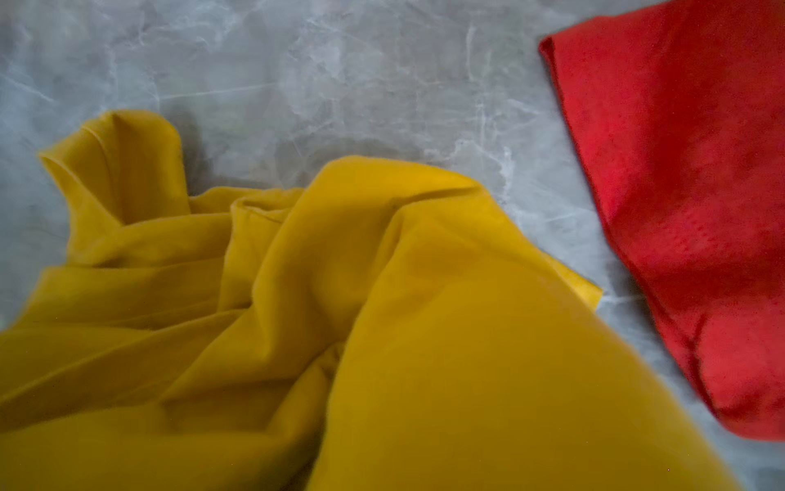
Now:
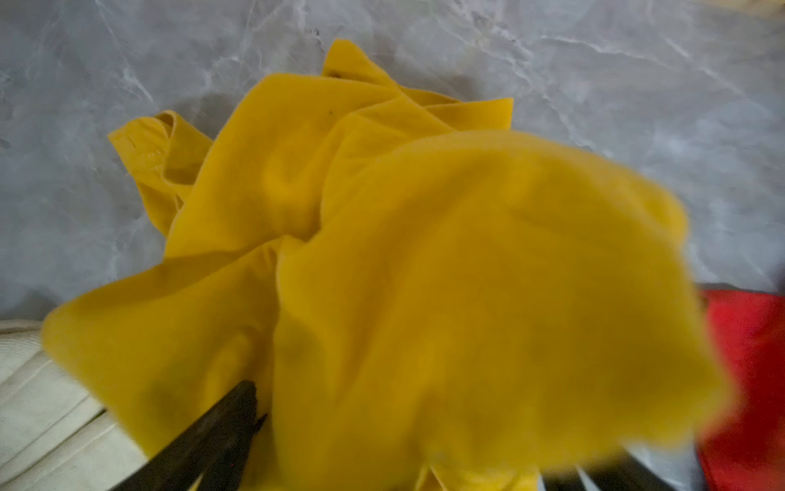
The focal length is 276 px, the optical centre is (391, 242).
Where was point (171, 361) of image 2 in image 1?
out of view
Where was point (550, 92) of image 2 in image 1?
out of view
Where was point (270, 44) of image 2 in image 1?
out of view
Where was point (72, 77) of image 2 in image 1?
out of view
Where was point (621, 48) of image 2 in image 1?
out of view
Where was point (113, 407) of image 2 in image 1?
out of view
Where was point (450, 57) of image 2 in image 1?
out of view
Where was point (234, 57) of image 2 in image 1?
out of view
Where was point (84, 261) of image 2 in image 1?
out of view
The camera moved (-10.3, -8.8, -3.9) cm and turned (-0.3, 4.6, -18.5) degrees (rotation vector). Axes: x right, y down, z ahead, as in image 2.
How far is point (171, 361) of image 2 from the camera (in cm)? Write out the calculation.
In image 1: out of view, so can't triangulate
Depth by eye ≈ 9.2 cm
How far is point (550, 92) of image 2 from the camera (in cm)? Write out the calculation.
In image 1: out of view, so can't triangulate
Depth by eye ≈ 17.9 cm
